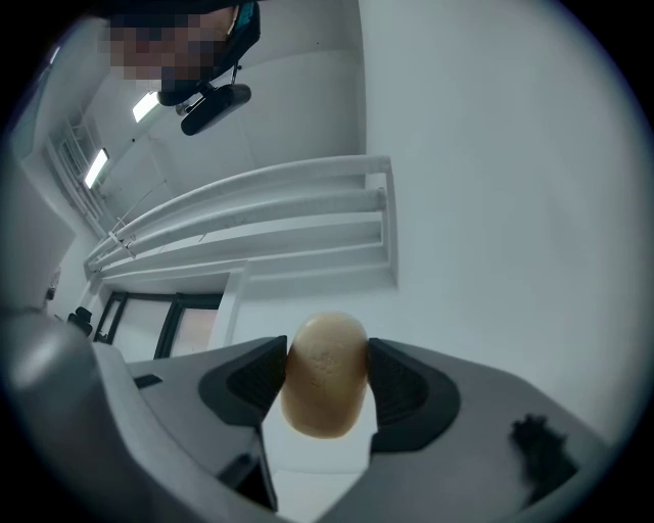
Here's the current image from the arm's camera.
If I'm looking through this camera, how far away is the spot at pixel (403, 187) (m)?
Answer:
Its depth is about 0.64m.
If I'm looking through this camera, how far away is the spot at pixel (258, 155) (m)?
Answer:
Its depth is about 1.77m.
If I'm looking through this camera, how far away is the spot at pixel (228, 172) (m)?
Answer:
Its depth is about 1.86m.
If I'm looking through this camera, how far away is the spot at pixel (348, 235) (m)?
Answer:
Its depth is about 1.10m.
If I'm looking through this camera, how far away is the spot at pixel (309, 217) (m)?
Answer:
Its depth is about 1.09m.
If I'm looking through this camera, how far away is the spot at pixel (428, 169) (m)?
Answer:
Its depth is about 0.42m.
